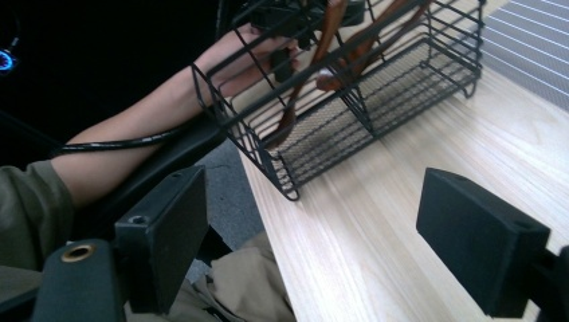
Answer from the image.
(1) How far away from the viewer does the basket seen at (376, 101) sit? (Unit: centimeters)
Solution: about 31.9 centimeters
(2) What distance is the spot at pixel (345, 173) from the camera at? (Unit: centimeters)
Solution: about 28.9 centimeters
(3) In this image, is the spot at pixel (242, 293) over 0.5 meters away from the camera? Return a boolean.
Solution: false
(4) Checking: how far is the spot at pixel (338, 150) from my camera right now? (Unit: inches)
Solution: about 12.1 inches
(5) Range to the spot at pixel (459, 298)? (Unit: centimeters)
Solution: about 19.5 centimeters
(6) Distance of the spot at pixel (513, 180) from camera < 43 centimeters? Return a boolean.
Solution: true
